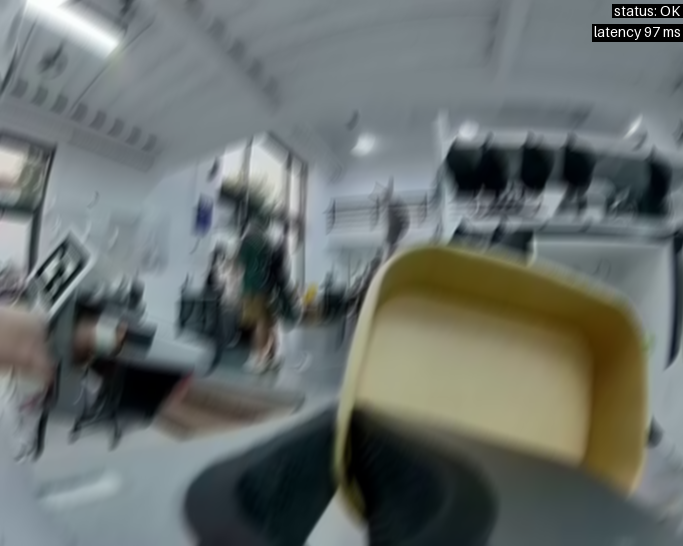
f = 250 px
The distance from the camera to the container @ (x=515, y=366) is 0.14 metres.
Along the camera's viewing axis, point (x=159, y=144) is 2.54 metres out.
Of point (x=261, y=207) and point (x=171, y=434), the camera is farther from point (x=261, y=207).
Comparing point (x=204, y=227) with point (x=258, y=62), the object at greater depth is point (x=204, y=227).
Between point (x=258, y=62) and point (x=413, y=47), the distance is 1.22 metres.
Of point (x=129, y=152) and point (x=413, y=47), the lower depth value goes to point (x=413, y=47).
